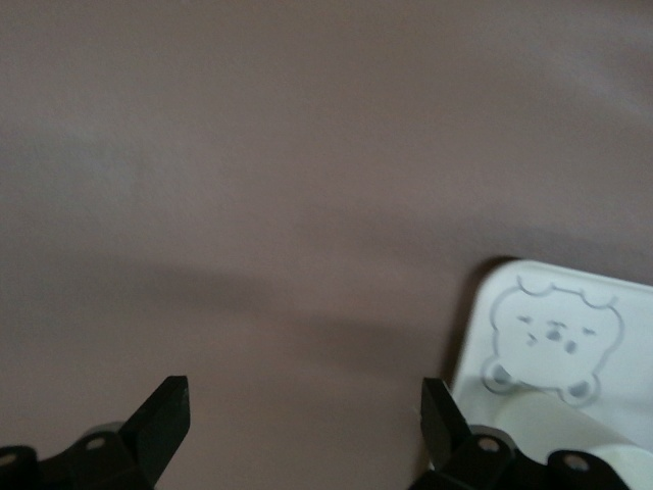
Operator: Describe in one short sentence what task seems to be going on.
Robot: The open gripper seems to be reaching over a white tray with a bear drawing, perhaps to handle the pale object on it.
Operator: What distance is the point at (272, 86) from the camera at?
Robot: The range from the camera to the point at (272, 86) is 26.5 centimetres.
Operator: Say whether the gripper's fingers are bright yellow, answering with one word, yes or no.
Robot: No
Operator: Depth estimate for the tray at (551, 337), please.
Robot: The tray at (551, 337) sits 29.2 centimetres from the camera.
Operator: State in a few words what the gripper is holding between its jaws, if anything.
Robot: Nothing; the jaws are open
